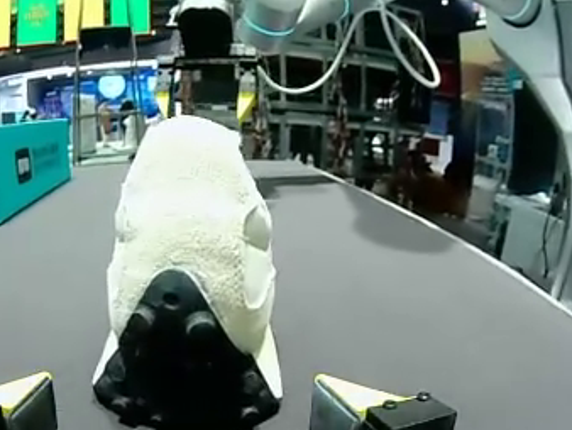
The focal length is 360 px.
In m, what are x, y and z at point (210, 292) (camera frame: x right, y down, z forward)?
(-0.025, 0.026, 0.116)

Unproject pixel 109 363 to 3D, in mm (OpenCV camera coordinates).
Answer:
(-77, 66, 136)

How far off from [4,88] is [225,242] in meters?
6.04

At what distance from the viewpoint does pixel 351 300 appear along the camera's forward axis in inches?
10.68

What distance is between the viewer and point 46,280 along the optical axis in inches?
9.85

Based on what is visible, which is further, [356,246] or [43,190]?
[43,190]

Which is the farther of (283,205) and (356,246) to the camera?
(283,205)

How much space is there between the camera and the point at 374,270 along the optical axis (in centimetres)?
33.3

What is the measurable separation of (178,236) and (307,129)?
9.005 ft

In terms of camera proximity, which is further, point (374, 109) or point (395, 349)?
point (374, 109)

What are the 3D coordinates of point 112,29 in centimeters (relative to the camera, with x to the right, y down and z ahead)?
(-113.7, -137.2, 209.8)

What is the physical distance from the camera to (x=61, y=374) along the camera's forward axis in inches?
5.90

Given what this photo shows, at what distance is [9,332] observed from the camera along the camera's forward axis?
6.81 inches

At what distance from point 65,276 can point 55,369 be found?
0.13m

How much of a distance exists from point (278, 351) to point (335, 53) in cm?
264.3

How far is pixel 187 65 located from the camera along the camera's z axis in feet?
1.43

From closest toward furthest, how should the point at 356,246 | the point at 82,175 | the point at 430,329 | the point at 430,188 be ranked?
the point at 430,329 → the point at 356,246 → the point at 82,175 → the point at 430,188

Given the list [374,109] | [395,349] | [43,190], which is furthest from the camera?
[374,109]

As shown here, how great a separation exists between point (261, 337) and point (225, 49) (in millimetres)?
401

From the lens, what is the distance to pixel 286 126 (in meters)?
2.61

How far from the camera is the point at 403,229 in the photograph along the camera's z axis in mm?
476

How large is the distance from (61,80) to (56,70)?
0.19 meters

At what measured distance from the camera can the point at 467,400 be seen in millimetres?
164
